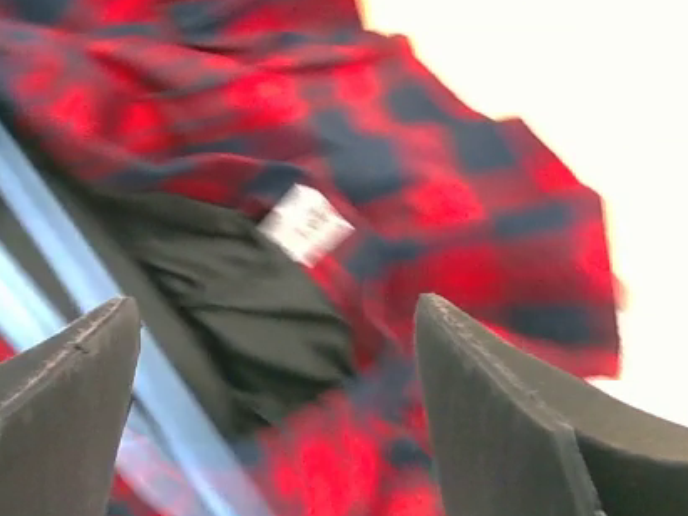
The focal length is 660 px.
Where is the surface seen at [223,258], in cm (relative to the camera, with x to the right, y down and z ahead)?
(-6.2, 0.0, 33.5)

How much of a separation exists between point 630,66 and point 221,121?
293 millimetres

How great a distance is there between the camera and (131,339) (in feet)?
0.456

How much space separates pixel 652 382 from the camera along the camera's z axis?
0.411m

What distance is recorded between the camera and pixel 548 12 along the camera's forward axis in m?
0.478

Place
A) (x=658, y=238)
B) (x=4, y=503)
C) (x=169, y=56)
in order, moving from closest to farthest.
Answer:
(x=4, y=503)
(x=169, y=56)
(x=658, y=238)

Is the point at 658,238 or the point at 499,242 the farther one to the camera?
the point at 658,238

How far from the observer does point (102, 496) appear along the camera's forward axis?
0.120 m

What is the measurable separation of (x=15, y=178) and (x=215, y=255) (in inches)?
4.05

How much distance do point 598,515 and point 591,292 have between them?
318mm

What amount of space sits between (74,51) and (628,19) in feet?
1.240

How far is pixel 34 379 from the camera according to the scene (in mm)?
91

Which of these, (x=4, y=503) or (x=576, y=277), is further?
(x=576, y=277)

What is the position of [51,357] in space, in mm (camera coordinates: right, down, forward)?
(-46, 16, 100)

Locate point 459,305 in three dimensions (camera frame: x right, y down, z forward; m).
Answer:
(0.063, 0.026, 0.373)

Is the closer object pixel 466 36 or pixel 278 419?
pixel 278 419

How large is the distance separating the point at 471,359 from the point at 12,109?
26.1cm

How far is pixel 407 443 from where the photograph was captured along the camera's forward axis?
1.079ft

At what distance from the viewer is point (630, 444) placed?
0.235 ft

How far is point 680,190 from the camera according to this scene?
44.1cm

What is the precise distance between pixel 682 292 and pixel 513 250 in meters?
0.132

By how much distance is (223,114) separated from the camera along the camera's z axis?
1.157 feet

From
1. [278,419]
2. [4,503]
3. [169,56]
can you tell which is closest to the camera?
[4,503]
